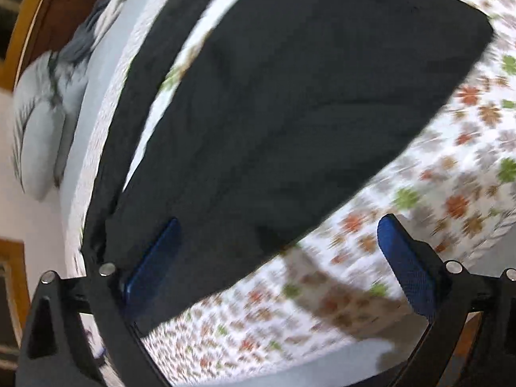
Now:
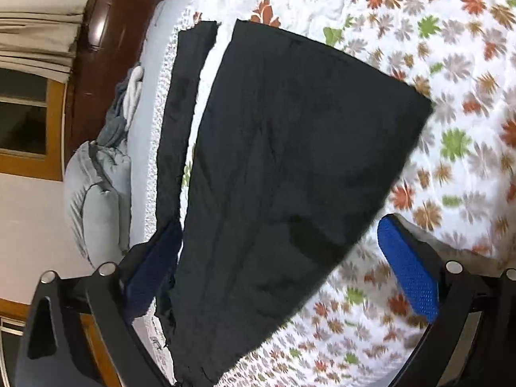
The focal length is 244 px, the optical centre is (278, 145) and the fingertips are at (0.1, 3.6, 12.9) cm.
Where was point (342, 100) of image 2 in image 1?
[410, 16]
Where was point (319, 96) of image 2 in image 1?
[383, 12]
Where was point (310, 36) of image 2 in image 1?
out of view
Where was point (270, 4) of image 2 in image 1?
out of view
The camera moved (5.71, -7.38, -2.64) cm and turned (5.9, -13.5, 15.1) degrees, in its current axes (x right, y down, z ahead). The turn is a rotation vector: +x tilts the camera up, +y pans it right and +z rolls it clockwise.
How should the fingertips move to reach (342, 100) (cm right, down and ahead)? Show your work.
Match in image 1: (410, 16)
Lens distortion: too large to triangulate
Depth ≈ 13.5 cm
Right of the camera ≈ 3.7 cm
Down from the camera ≈ -2.6 cm
From the fingertips = (right, down, depth) - fingertips = (3.7, -2.6, 13.5) - (0.1, 3.6, 12.9) = (3.6, -6.2, 0.6) cm
Is that point where the fingertips would close? no
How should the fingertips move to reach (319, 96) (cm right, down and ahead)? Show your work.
Match in image 1: (383, 12)
Lens distortion: too large to triangulate
Depth ≈ 14.8 cm
Right of the camera = (x - centre x) * depth / focal length = (319 - 278) * 14.8 / 244 = 2.5 cm
Down from the camera = (y - centre y) * depth / focal length = (96 - 145) * 14.8 / 244 = -3.0 cm
From the fingertips = (right, down, depth) - fingertips = (2.5, -3.0, 14.8) - (0.1, 3.6, 12.9) = (2.4, -6.6, 1.9) cm
Is that point where the fingertips would close? no
